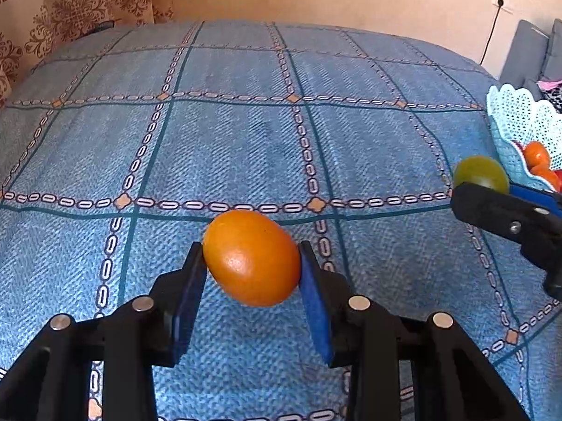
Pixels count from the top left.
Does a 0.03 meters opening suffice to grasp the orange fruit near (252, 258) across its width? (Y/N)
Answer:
N
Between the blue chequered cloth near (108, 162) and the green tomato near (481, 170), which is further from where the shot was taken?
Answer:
blue chequered cloth
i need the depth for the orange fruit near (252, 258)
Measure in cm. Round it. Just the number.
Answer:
10
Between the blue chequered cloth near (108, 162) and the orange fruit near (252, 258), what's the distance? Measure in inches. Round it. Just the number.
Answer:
6
